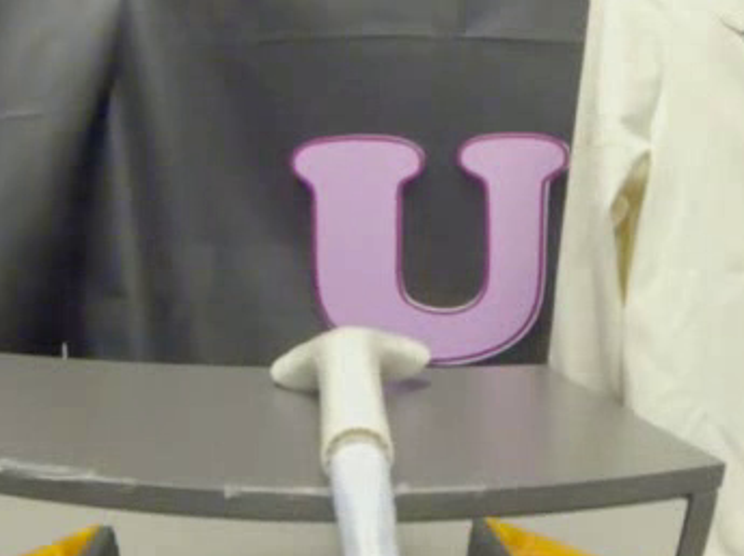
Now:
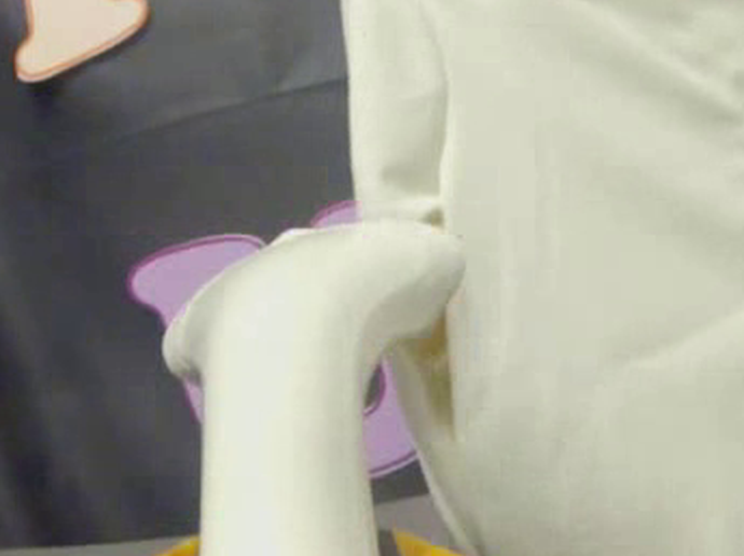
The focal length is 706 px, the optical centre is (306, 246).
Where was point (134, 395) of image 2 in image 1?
[265, 253]
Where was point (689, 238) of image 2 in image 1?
out of view
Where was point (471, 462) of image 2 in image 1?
[636, 313]
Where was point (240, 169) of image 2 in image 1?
[419, 87]
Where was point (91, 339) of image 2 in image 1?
[237, 201]
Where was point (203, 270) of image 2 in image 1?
[359, 164]
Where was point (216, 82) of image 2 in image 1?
[408, 15]
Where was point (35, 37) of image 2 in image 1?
out of view
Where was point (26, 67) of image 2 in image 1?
out of view
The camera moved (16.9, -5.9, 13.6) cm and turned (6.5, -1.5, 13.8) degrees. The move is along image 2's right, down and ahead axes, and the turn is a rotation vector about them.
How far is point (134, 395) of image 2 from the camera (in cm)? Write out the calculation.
Same point in image 1: (265, 253)
Lens distortion: too large to triangulate
Estimated depth ≈ 70.5 cm
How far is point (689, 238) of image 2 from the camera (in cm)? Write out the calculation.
Same point in image 1: out of view, so can't triangulate
Estimated depth ≈ 28.0 cm
